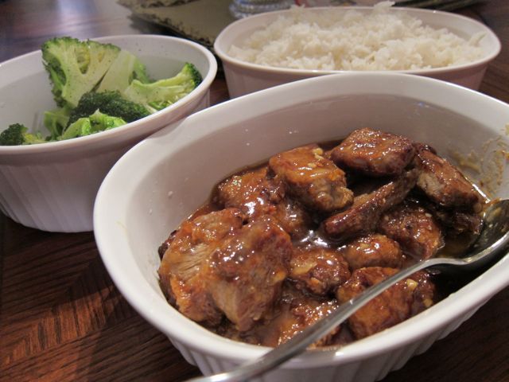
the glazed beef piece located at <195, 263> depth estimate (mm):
301
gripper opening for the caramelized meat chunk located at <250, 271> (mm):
34
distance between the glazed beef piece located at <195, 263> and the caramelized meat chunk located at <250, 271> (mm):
33
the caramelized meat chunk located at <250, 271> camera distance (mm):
282
